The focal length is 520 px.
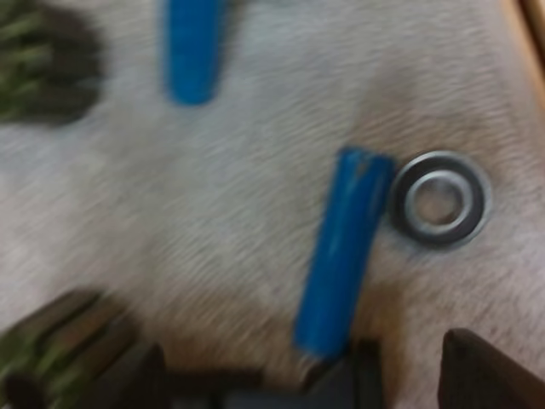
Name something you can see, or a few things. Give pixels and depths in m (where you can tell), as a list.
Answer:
- metal ring (438,200)
- blue cylinder (341,256): 0.158 m

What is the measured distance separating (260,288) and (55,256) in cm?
7.5

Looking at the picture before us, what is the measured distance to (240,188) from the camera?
6.82 inches

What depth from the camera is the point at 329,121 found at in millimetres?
166

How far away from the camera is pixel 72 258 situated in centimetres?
18.6

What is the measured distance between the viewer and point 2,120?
144mm

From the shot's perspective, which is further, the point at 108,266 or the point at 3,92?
the point at 108,266

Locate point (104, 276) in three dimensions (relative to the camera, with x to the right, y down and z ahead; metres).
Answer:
(-0.063, 0.022, 0.185)

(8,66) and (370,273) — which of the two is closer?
(8,66)

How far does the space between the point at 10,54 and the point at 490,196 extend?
0.140m

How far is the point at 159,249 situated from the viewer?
7.11 inches

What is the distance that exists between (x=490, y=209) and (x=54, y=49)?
0.442 feet

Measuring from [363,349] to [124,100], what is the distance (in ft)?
0.374

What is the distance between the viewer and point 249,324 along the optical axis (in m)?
0.180

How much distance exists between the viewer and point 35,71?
14.1 cm

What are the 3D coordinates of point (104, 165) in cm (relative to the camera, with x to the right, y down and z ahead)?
(-6.1, -1.7, 17.9)

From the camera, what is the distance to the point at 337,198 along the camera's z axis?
156mm

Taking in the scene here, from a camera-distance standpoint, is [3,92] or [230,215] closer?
[3,92]
